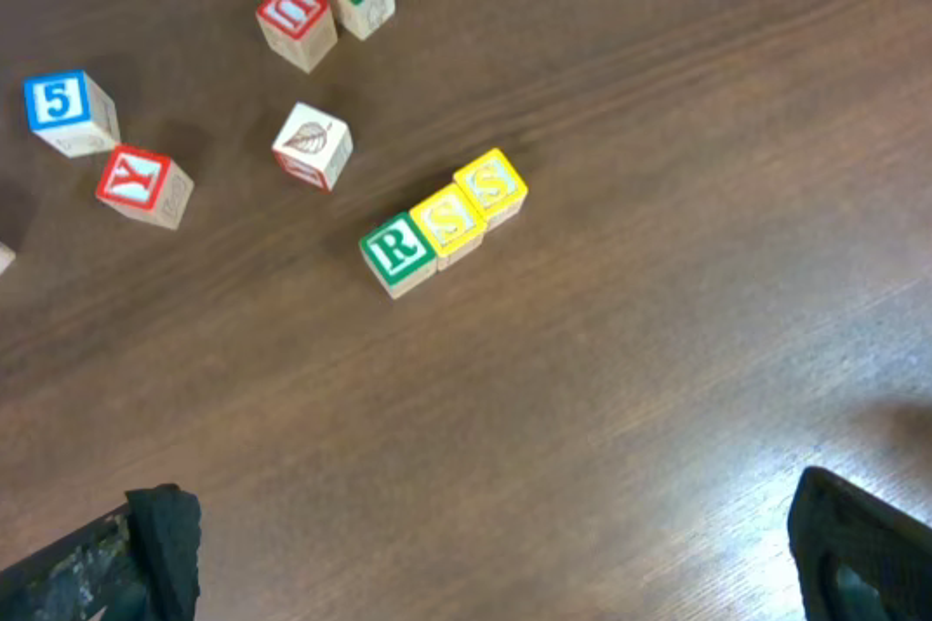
In the camera image, which side of the hand is the green-lettered cube at (400, 258) on: right or left?
left
Given the location of the yellow-faced cube at (489, 181), what camera-frame translation (left/right, up/down, forward/back) would bring the green-lettered cube at (400, 258) to it?
46 millimetres to the right, then 42 millimetres up, then 11 millimetres forward
